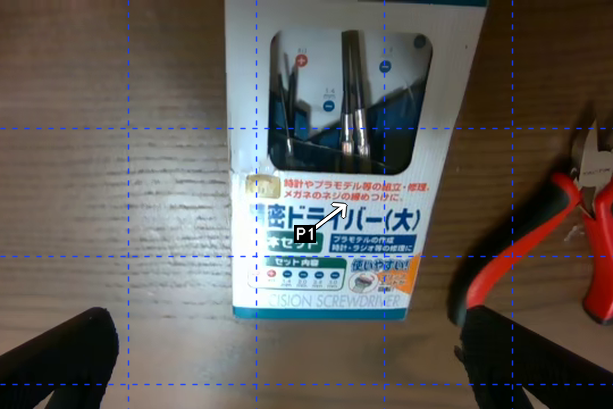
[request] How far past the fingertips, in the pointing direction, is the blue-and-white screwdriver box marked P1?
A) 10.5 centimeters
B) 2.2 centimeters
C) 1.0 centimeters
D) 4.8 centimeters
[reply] D
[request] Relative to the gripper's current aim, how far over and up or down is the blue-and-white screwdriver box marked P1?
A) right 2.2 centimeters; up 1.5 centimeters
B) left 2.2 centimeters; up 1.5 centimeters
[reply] A
